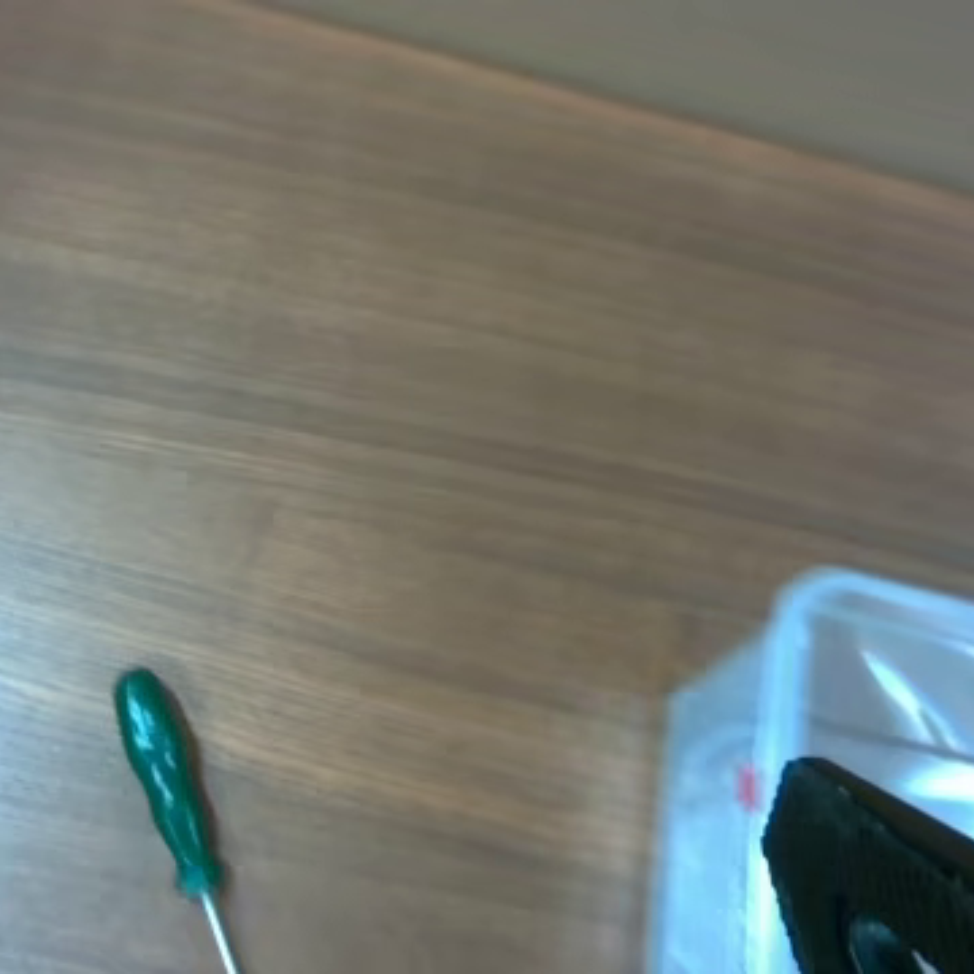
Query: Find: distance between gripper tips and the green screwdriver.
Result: about 20.7 cm
